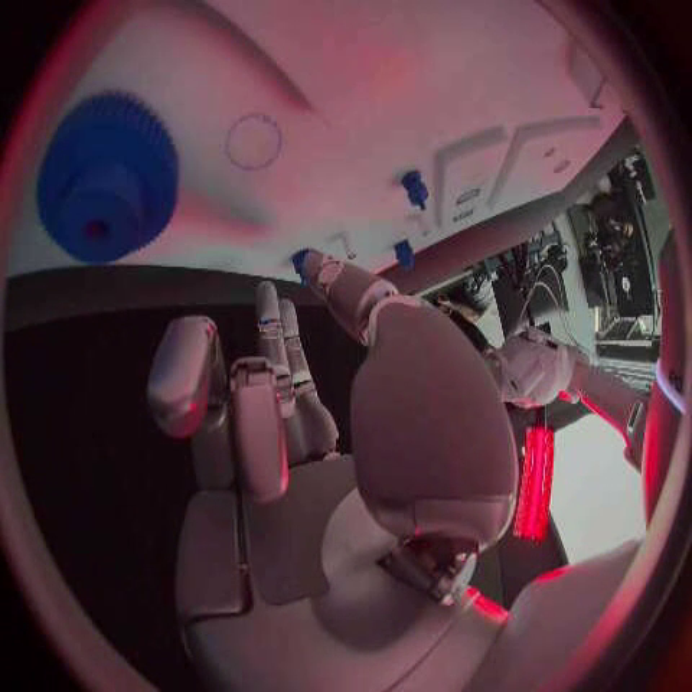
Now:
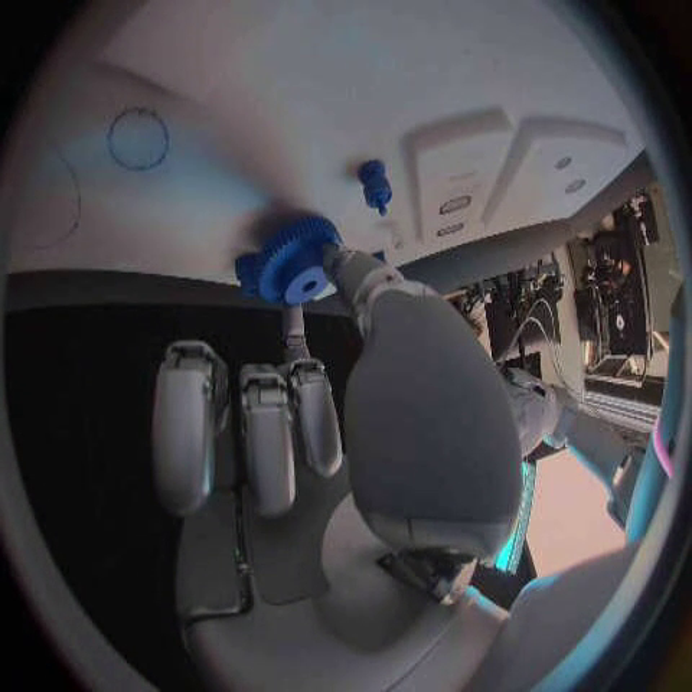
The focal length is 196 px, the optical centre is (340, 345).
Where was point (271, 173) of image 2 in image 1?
[344, 183]
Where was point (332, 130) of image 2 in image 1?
[392, 153]
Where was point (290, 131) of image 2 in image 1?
[366, 154]
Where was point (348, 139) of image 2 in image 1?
[400, 159]
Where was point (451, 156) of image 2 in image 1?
[467, 163]
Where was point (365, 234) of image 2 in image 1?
[397, 227]
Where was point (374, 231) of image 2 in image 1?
[405, 224]
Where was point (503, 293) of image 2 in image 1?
[509, 268]
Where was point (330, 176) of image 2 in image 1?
[383, 184]
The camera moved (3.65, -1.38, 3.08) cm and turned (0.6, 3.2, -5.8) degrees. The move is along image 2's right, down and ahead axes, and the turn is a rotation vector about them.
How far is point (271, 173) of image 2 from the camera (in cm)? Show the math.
In image 1: (344, 183)
Lens distortion: too large to triangulate
Depth ≈ 7.4 cm
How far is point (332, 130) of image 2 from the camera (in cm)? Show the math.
In image 1: (392, 153)
Lens distortion: too large to triangulate
Depth ≈ 6.1 cm
